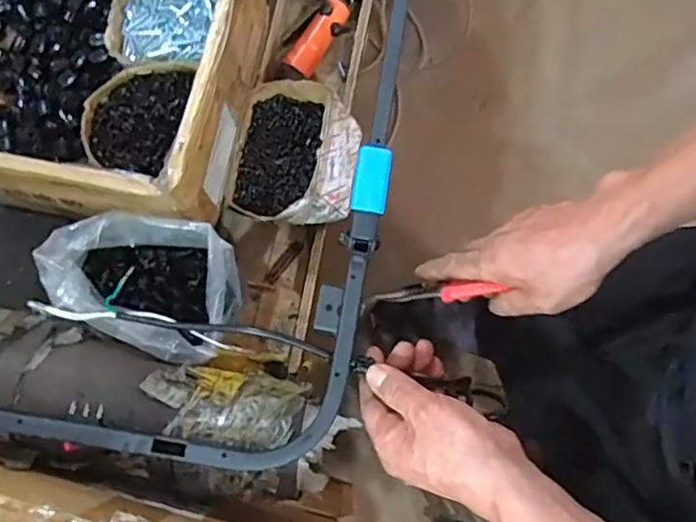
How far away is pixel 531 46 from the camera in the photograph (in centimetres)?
155.4

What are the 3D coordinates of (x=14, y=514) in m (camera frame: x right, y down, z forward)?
(-0.232, 0.176, 0.439)

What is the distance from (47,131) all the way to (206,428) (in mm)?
444

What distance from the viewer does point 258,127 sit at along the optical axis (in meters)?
0.759

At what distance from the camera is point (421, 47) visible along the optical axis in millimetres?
1515

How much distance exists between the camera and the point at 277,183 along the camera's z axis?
0.736m

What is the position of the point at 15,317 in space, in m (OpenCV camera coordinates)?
(-0.299, 0.051, 0.559)

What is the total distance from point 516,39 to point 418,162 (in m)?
0.429

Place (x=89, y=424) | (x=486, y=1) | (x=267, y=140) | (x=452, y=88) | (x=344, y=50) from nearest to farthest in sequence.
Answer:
1. (x=89, y=424)
2. (x=267, y=140)
3. (x=344, y=50)
4. (x=452, y=88)
5. (x=486, y=1)

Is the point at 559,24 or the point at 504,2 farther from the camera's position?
the point at 504,2

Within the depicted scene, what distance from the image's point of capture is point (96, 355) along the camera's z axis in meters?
0.563

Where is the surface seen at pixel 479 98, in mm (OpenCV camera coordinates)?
(339, -419, 1569)

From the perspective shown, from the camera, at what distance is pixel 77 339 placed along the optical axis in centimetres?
57.3

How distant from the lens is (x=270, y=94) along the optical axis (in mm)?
765

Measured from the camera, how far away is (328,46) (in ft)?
2.736

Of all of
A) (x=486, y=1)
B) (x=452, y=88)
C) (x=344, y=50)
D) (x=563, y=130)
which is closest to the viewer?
(x=344, y=50)

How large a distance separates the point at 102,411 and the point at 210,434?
0.089 meters

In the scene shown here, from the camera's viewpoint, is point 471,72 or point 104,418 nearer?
point 104,418

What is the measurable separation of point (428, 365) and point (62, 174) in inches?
14.85

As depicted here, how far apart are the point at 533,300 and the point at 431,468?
154mm

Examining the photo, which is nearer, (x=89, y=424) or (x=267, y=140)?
(x=89, y=424)

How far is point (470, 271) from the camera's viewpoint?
51.8 cm

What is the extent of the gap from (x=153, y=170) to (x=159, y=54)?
0.478 ft
